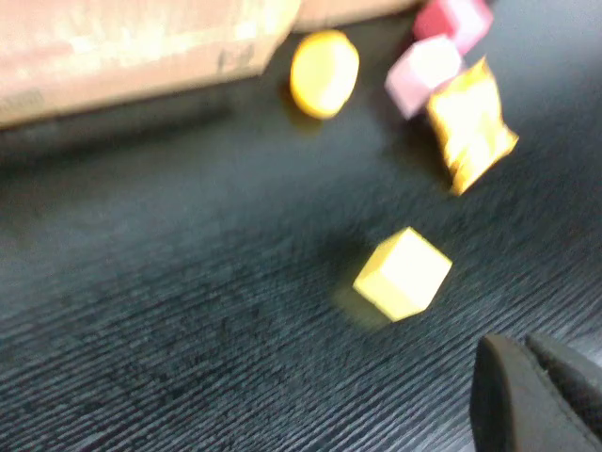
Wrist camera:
- pixel (293, 207) observed depth (cm): 35
- sensor-to-pixel (281, 327) distance (cm): 32
- range to pixel (447, 157) (cm): 42
- distance from camera to pixel (100, 347) (cm): 28
- larger camera distance pixel (499, 361) or pixel (551, 48): pixel (551, 48)
